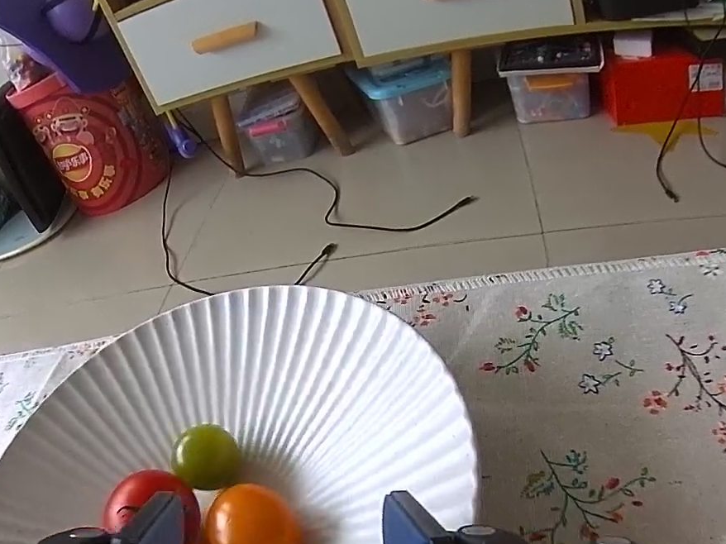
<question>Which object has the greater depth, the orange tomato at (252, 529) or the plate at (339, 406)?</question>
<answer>The plate, by depth.</answer>
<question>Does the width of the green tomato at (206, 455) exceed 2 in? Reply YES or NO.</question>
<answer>NO</answer>
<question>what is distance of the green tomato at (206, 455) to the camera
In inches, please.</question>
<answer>Somewhere near 9.1 in.</answer>
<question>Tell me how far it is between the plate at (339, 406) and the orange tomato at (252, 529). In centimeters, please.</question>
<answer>~6.0 cm</answer>
